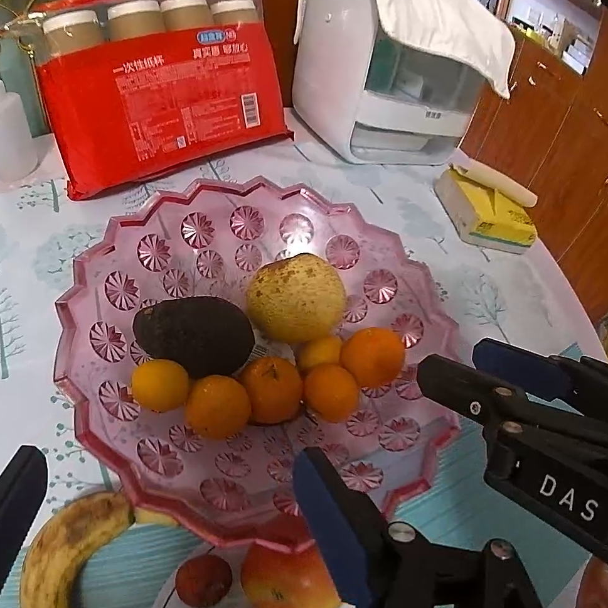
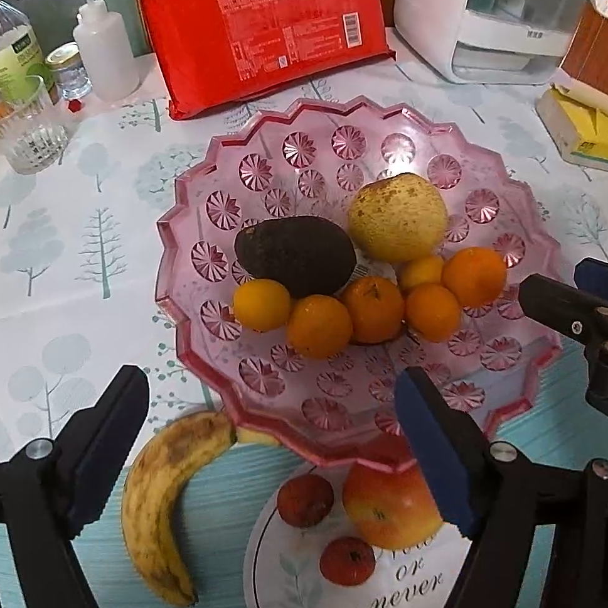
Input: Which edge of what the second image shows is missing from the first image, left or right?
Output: Left.
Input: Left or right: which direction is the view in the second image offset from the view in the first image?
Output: Left.
